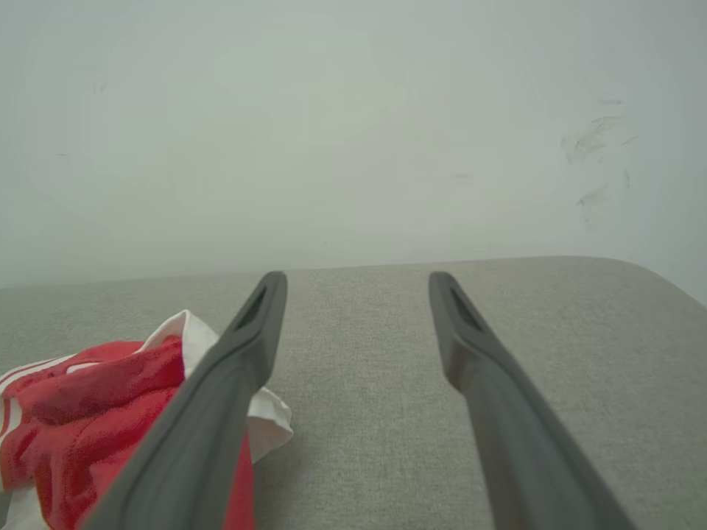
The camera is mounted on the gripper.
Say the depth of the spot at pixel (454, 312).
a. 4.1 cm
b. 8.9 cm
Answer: b
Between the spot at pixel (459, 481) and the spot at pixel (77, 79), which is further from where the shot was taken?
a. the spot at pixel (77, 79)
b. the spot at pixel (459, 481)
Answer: a
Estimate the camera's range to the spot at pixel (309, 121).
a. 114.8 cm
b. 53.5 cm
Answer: b
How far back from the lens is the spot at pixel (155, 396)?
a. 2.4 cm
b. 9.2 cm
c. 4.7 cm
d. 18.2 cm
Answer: d
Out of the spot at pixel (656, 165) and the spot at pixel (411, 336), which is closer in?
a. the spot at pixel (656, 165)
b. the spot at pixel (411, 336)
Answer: b
